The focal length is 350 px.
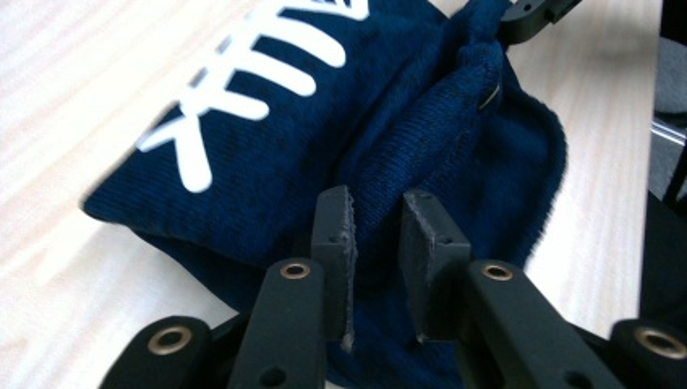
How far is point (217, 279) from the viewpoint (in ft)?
0.433

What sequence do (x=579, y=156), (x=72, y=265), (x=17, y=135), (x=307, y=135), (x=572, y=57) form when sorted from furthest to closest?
(x=572, y=57)
(x=579, y=156)
(x=17, y=135)
(x=72, y=265)
(x=307, y=135)

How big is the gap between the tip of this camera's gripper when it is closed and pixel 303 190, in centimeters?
2.5

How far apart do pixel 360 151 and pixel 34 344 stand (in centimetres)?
15.1

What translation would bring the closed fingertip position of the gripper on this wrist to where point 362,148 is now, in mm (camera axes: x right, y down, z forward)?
(-3, -23, 6)

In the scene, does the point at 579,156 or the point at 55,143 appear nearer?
the point at 55,143

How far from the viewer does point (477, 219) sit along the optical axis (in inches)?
6.89

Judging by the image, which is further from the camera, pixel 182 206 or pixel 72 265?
pixel 72 265

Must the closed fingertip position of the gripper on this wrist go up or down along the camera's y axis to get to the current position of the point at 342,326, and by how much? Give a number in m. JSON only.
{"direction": "down", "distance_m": 0.021}

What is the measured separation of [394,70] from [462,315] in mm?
103

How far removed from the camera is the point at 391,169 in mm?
100

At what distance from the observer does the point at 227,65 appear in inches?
5.10

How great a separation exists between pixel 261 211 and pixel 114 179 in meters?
0.046

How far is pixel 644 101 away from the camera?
0.771 ft

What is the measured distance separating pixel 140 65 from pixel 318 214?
0.185 metres

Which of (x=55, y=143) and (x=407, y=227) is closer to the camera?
(x=407, y=227)

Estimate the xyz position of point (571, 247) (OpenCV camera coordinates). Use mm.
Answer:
(119, 27, 183)

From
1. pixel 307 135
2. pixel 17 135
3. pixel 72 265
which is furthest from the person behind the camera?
pixel 17 135

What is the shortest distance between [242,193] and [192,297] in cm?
7.3

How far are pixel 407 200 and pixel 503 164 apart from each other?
0.110 meters

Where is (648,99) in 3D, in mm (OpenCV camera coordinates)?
(206, -64, 236)

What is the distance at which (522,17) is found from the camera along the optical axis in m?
0.154

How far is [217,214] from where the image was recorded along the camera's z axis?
11.4cm

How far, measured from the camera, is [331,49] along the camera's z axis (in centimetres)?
13.0

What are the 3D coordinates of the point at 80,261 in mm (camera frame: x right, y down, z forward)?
(-118, 30, 156)

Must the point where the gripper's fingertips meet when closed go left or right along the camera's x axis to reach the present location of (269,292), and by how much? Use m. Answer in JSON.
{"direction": "left", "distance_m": 0.023}

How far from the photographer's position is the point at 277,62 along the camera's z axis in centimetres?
12.7
